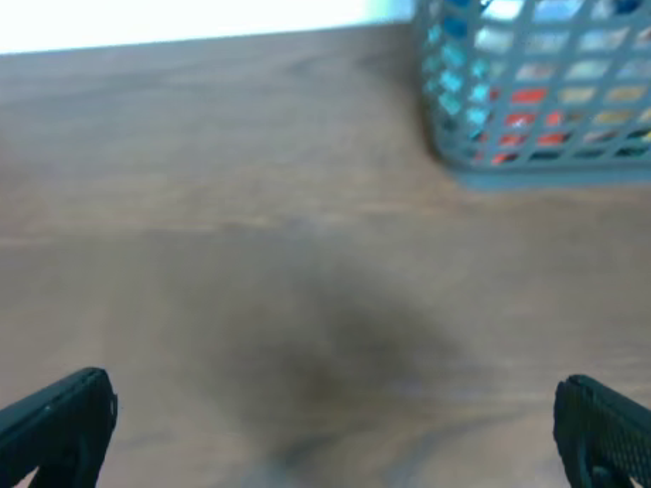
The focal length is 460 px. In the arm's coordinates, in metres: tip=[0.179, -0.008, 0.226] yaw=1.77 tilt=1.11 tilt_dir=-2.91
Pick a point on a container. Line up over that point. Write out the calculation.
Container: at (600, 120)
Spot straight below the gripper: below the picture
Gap right in the picture: about 0.204 m
Gap up in the picture: about 0.264 m
Picture right, in the arm's axes = (cos(yaw), sin(yaw)) = (cos(1.77), sin(1.77)) = (-0.198, 0.980)
Picture up, in the arm's axes = (-sin(yaw), cos(yaw)) = (-0.980, -0.198)
Move = gap right * picture right + gap up * picture up = 0.204 * (-0.198, 0.980) + 0.264 * (-0.980, -0.198) = (-0.299, 0.148) m
Target = tip + move = (0.179, -0.008) + (-0.299, 0.148) = (-0.120, 0.140) m
Length of the move = sqrt((-0.299)^2 + 0.148^2) = 0.334 m
Lined up before the move (within 0.02 m)? 0.334 >= 0.02, so no
